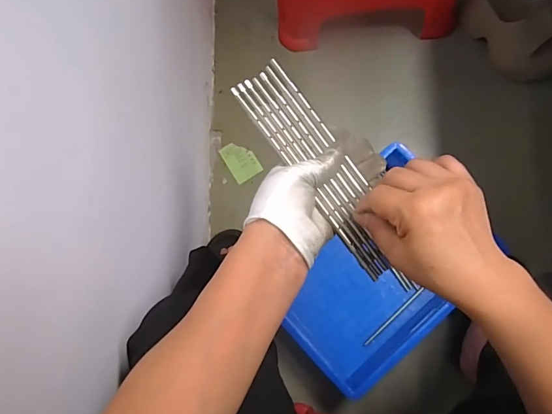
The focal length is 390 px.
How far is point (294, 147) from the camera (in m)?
0.351
